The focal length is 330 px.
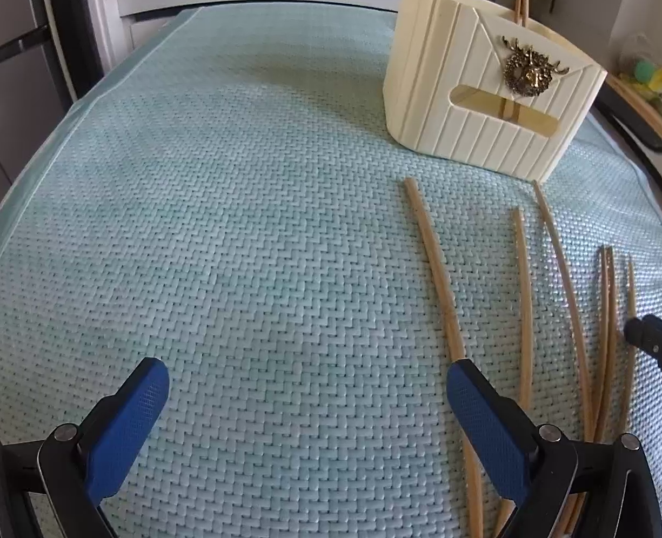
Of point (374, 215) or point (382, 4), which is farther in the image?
point (382, 4)

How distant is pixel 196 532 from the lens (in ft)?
0.318

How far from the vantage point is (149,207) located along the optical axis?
7.35 inches

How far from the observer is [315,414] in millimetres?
135

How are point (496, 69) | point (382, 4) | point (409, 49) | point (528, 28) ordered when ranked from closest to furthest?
point (496, 69) < point (409, 49) < point (528, 28) < point (382, 4)

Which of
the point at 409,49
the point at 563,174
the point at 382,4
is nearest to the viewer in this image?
the point at 409,49

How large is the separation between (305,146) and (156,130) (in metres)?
0.129

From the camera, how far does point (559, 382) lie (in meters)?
0.151

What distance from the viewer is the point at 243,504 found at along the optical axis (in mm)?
108

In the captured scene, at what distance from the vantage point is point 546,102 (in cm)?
18.6

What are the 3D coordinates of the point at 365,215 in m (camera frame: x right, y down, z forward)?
(0.021, -0.033, 0.203)

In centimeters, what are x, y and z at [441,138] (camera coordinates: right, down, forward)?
(8.5, -9.8, 23.1)

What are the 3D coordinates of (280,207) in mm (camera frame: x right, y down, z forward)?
(-30, -38, 199)

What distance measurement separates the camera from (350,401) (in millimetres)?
140

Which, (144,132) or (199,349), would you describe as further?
(144,132)

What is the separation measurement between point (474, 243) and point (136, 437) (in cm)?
20.4

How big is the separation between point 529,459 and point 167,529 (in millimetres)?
135

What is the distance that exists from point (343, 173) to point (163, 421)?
184 millimetres

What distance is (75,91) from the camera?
53.4 centimetres

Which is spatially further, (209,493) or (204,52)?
(204,52)

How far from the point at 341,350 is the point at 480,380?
7.4cm

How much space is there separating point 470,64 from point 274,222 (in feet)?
0.549

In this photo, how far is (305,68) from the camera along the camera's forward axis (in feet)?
1.044
